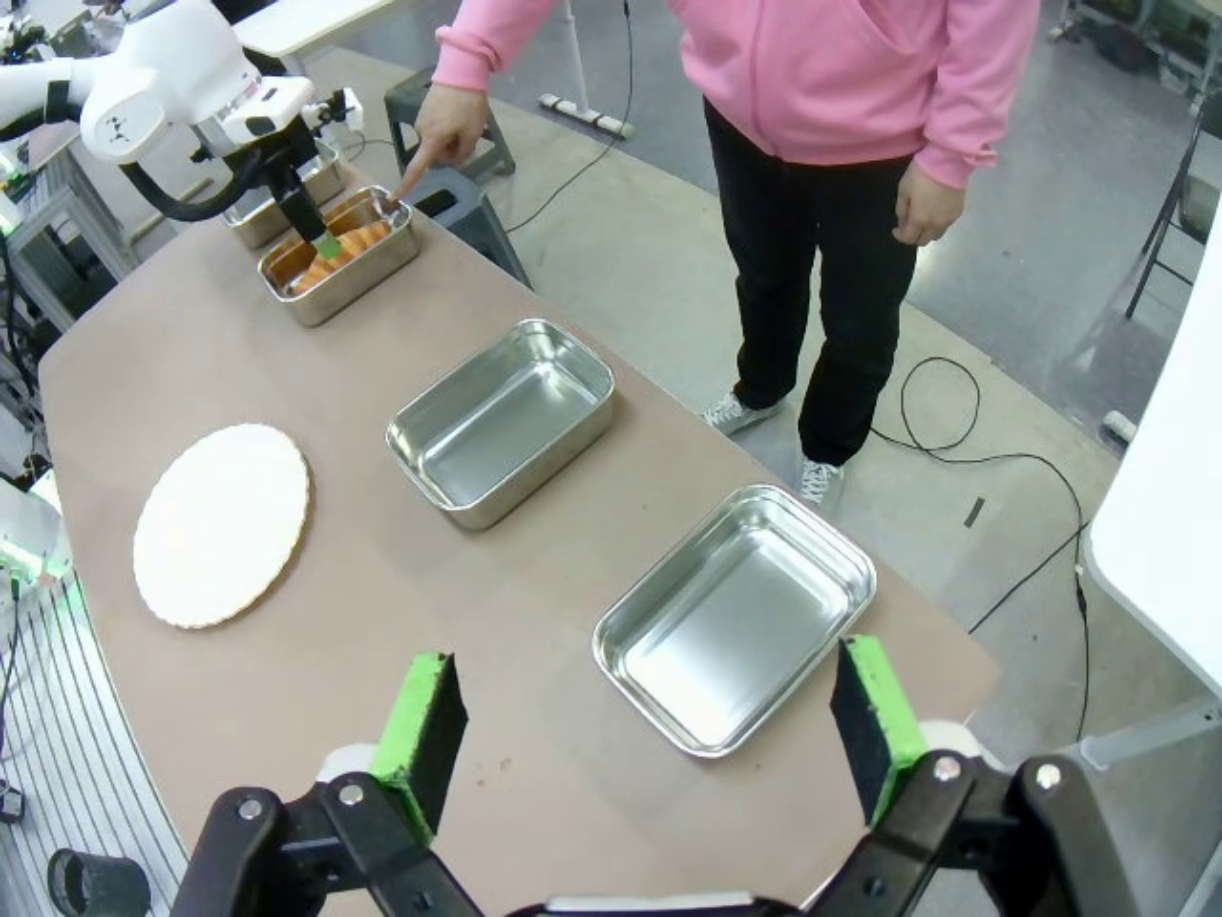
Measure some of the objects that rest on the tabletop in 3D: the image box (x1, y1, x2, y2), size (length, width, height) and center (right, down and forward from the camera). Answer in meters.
- shallow metal tray: [592, 485, 876, 758], [0.182, 0.128, 0.044], [0.090, 0.116, 0.481] m
- shallow metal tray: [386, 319, 615, 529], [0.188, 0.142, 0.052], [-0.089, -0.031, 0.596] m

